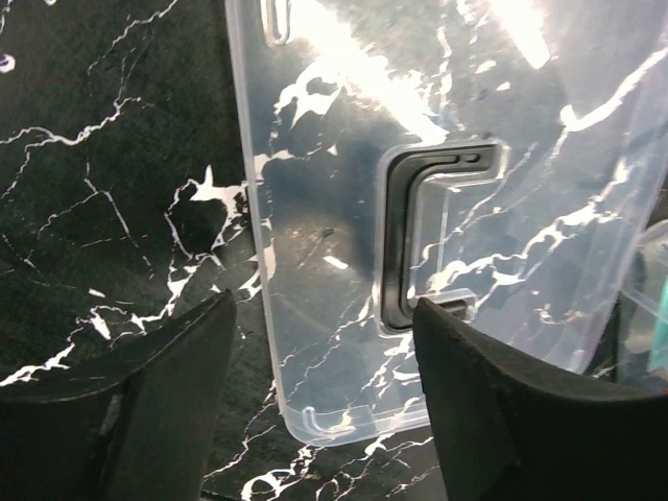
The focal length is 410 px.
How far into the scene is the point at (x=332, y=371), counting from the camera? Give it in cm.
21.1cm.
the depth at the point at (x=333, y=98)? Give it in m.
0.146m.
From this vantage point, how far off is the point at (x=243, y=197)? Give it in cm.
15.6cm.
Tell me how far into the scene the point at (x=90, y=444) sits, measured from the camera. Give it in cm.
6.1cm.
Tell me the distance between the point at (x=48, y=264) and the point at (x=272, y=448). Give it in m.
0.151m.
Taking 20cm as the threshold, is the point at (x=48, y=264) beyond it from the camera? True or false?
False.
